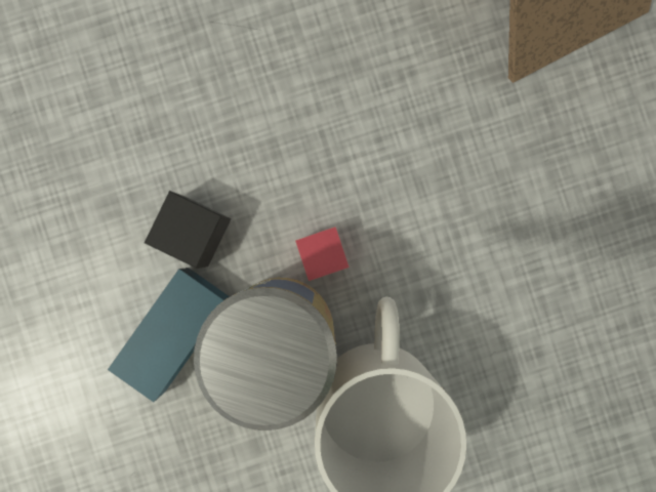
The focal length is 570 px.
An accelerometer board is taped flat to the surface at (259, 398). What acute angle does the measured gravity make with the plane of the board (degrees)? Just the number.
90

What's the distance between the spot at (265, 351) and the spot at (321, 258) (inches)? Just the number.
3.9

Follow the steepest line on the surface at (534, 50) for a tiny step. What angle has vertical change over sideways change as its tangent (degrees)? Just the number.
57

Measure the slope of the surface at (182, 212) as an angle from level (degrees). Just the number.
0

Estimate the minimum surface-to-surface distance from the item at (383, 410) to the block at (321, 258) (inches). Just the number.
1.2

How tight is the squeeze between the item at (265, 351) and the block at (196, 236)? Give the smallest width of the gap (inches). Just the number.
1.2

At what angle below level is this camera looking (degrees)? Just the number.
90

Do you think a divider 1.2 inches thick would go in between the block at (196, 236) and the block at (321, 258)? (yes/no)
Yes.

